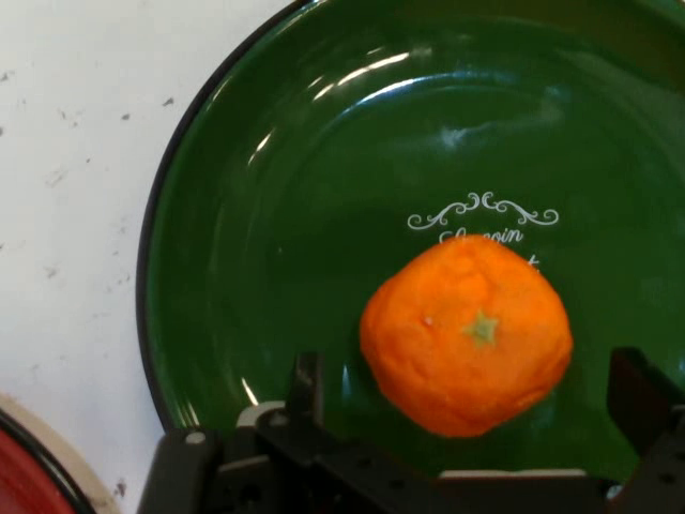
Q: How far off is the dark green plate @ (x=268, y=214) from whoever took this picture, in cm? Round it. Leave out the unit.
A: 24
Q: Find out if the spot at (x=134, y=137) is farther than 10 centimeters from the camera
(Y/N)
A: Y.
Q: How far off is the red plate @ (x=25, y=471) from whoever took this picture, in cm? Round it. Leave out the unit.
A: 20
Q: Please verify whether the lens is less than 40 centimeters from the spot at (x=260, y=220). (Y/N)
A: Y.
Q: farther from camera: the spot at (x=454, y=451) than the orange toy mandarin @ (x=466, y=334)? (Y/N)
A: Y.
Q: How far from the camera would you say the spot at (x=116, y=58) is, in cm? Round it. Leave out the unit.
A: 27
